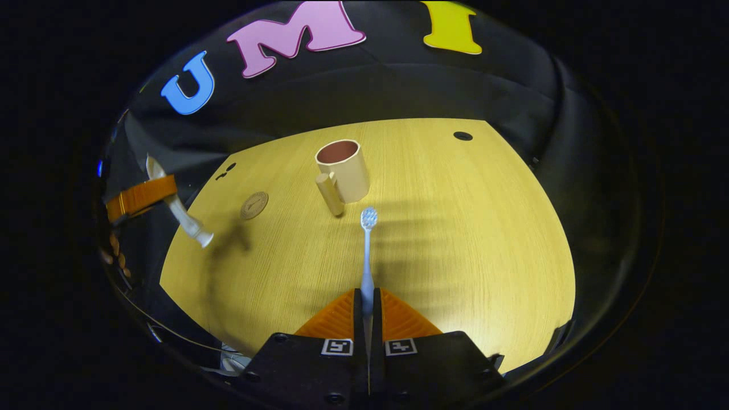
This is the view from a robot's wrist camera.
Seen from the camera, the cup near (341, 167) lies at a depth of 27.0 centimeters.
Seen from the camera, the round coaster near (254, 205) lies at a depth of 39.5 centimeters.
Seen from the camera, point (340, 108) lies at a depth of 48.9 centimeters.
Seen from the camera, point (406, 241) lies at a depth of 26.2 centimeters.
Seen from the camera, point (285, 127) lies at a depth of 56.6 centimeters.
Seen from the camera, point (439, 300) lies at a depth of 19.4 centimeters.
